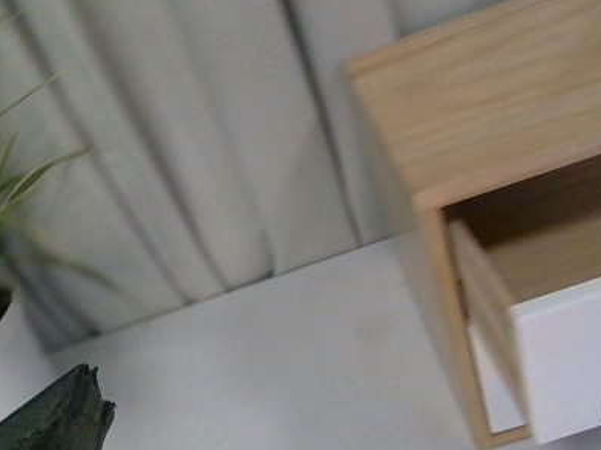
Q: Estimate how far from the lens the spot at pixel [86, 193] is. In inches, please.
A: around 22.4 inches
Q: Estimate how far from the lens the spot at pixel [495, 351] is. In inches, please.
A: around 11.9 inches
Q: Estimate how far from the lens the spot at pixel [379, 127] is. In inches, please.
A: around 15.4 inches
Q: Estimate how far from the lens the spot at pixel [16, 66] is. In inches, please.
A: around 19.5 inches
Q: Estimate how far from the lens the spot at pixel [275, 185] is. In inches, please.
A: around 23.3 inches
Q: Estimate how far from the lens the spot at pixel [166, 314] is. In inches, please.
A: around 26.7 inches
